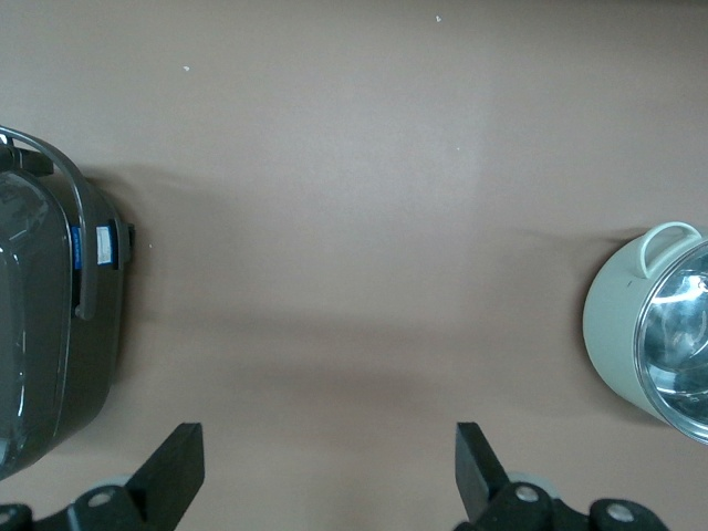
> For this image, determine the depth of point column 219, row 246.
Looks like 592mm.
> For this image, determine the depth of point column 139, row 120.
Looks like 577mm.
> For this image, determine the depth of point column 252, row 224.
Looks like 588mm.
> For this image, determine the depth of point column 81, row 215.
Looks like 455mm.
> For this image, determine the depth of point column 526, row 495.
Looks like 104mm.
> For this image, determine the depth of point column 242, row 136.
Looks like 577mm.
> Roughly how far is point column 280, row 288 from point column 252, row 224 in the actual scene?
Around 96mm, point to point.
